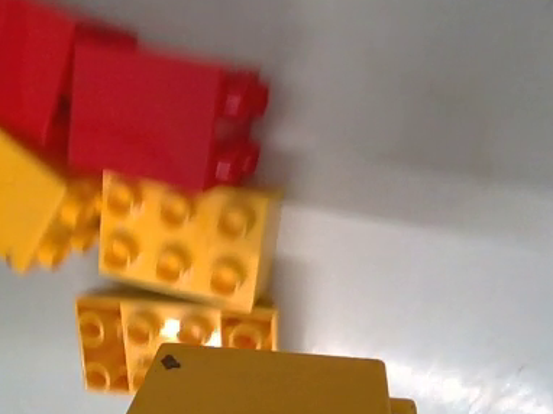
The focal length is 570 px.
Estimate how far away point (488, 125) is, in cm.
14.4
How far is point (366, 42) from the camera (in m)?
0.147
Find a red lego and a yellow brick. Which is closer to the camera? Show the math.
Red lego: pixel (162, 117), depth ≈ 13.5 cm
Yellow brick: pixel (123, 324), depth ≈ 16.7 cm
Compare the depths: 13.5 < 16.7
Answer: red lego
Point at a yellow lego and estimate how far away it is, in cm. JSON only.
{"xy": [20, 206], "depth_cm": 15.2}
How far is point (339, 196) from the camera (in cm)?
16.0
